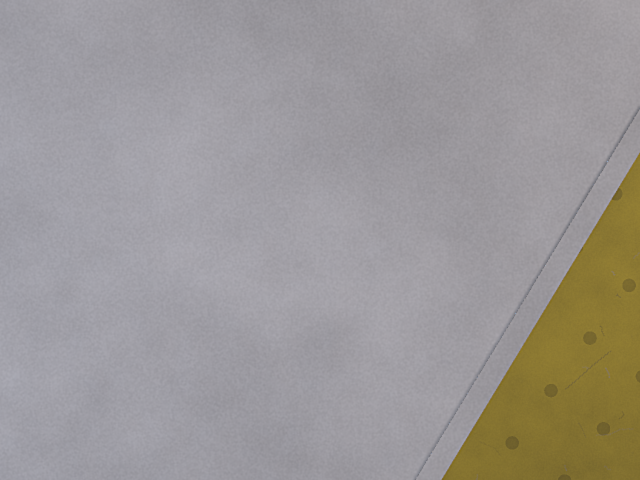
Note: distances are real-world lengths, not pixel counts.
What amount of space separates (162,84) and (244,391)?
0.283 feet

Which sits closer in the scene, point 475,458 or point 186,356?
point 186,356

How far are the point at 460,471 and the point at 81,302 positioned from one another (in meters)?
0.615

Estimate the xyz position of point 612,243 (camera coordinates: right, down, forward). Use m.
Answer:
(0.177, 0.002, 1.046)

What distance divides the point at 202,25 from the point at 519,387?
622 millimetres

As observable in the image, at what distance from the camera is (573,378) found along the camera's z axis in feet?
3.448

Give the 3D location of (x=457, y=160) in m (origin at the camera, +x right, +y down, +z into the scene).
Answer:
(0.037, -0.022, 0.468)

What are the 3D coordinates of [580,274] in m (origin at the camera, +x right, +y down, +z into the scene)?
(0.158, 0.021, 1.047)

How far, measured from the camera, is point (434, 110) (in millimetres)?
468

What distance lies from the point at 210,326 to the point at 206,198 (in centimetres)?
3.5

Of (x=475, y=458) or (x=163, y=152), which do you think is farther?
(x=475, y=458)

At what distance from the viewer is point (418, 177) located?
46.9 cm

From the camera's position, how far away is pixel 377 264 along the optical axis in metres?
0.470

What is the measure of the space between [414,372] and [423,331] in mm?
11

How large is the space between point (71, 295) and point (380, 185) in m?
0.089

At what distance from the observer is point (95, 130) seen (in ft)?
1.536

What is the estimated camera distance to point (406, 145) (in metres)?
0.468

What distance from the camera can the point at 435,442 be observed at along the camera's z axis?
47.3cm

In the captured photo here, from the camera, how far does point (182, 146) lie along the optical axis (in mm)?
468

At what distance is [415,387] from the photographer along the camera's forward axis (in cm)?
47.2

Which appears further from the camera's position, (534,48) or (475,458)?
(475,458)
